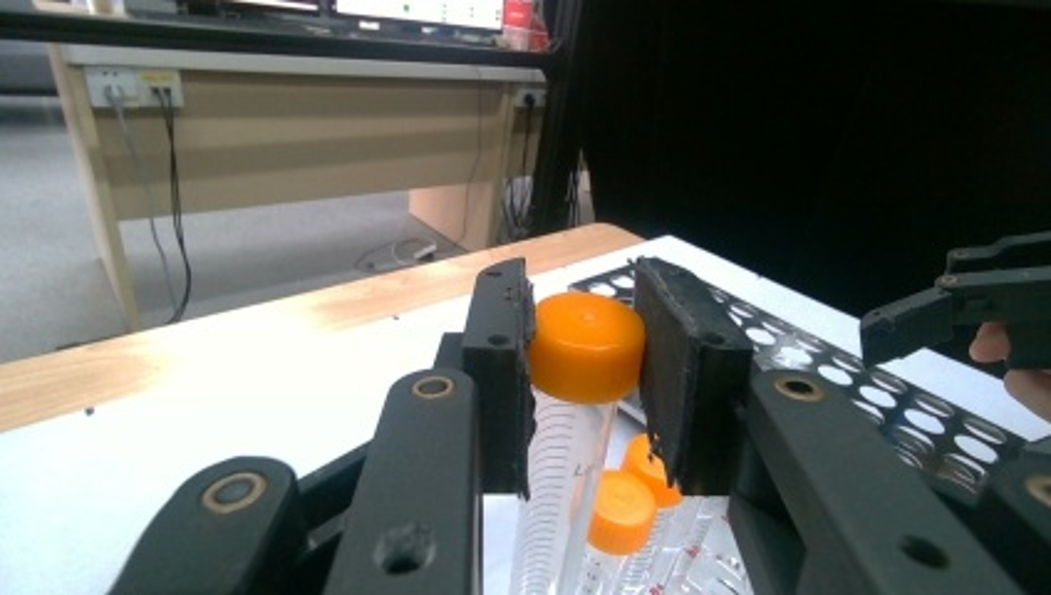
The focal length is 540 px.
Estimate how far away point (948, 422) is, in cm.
28.2
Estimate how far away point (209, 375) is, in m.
0.34
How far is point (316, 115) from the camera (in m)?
1.46
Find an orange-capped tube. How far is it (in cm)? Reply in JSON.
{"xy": [586, 348], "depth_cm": 9.4}
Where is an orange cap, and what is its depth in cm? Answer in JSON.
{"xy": [625, 504], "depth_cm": 14.5}
